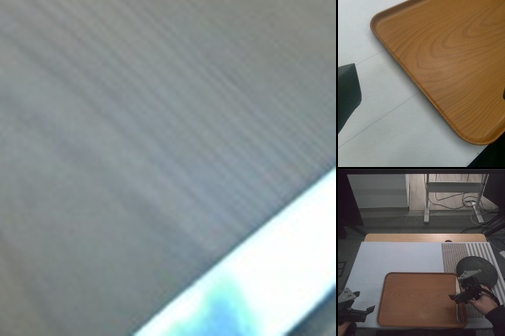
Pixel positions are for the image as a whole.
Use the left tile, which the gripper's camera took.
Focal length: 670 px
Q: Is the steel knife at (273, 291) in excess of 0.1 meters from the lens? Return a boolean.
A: True
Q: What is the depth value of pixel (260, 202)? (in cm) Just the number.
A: 16.9
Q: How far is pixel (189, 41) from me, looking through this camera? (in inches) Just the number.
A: 7.1
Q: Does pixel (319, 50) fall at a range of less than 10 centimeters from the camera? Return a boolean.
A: False
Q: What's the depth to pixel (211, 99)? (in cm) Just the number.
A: 17.5
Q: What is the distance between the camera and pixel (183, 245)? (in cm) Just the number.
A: 16.4
